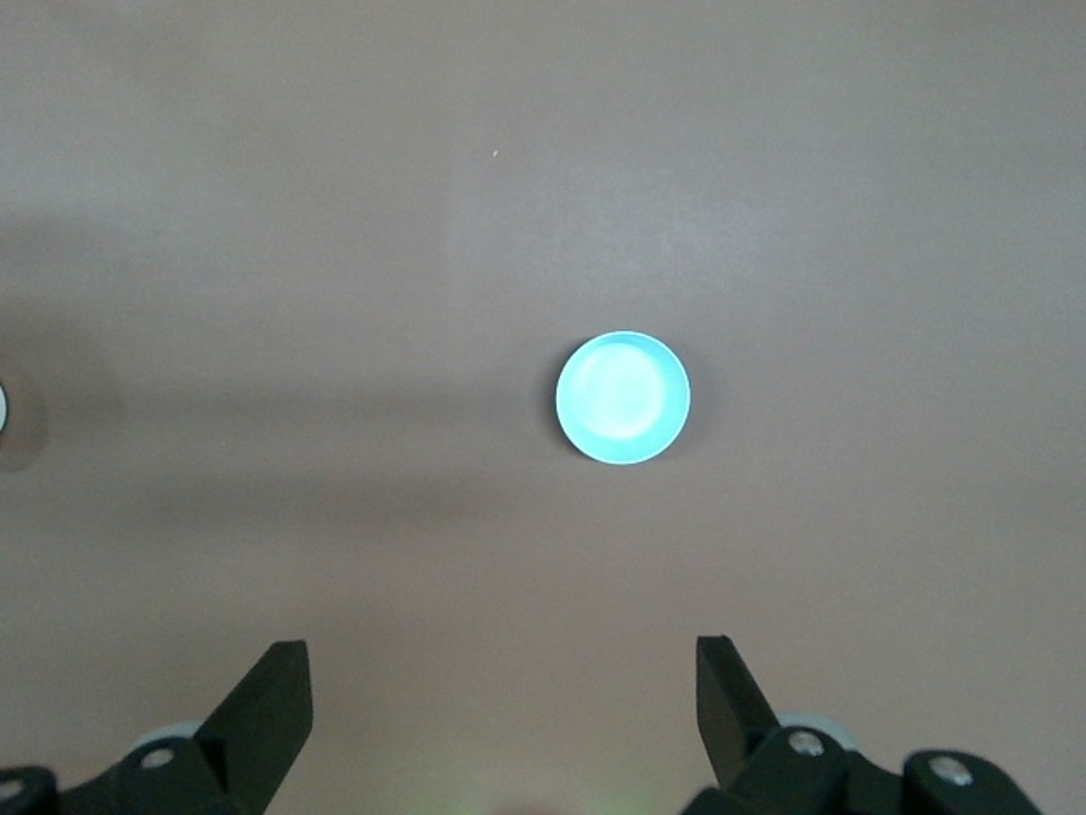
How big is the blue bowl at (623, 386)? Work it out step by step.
Real size ≈ 12.2 cm
Opposite edges: (623, 331), (623, 464)
Size in pixels = 464 − 331 = 133 px
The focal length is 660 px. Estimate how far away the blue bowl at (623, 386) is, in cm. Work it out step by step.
Distance from the camera = focal length × real size ÷ size in pixels = 660 × 12.2 ÷ 133 = 60.5 cm
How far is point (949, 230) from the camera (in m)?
0.609
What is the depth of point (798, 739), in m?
0.105
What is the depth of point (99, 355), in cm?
61.6
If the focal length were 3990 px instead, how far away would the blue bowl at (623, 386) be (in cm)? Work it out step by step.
Distance from the camera = focal length × real size ÷ size in pixels = 3990 × 12.2 ÷ 133 = 366.0 cm
